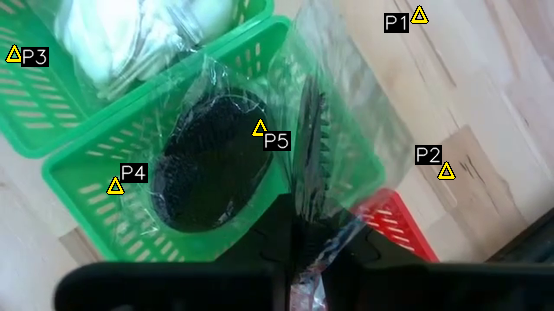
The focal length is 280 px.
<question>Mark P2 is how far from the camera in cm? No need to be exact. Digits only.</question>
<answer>23</answer>
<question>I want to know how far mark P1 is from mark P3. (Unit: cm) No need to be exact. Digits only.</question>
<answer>28</answer>
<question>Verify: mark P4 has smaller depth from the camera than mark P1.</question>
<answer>Yes</answer>
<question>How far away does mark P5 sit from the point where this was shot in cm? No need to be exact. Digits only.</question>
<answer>17</answer>
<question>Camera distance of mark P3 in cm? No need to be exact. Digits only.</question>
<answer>17</answer>
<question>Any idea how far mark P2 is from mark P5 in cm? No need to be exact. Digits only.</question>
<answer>16</answer>
